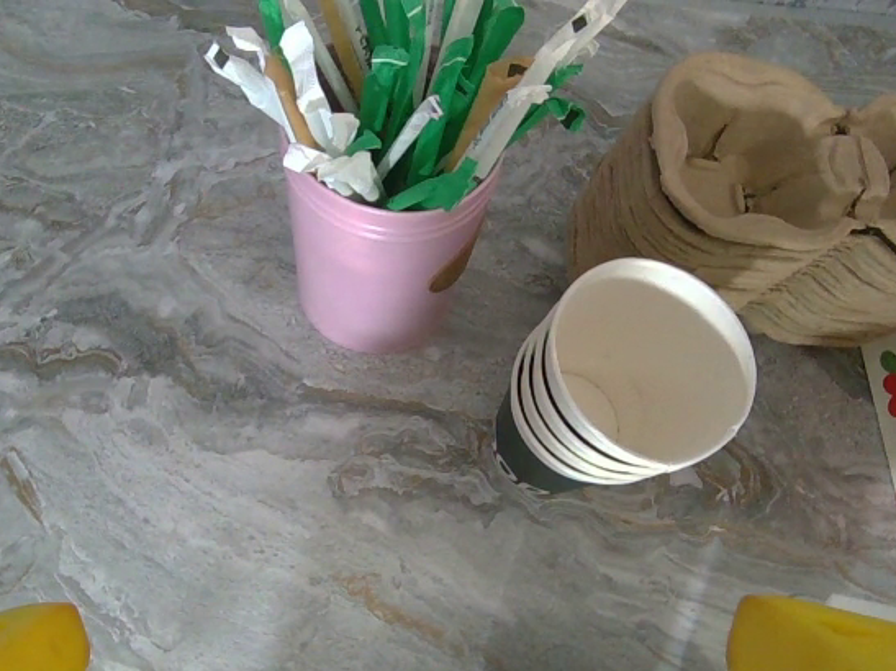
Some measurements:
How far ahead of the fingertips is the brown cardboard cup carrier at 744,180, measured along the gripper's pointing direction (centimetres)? Around 30 centimetres
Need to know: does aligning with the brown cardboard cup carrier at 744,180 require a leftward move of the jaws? Nope
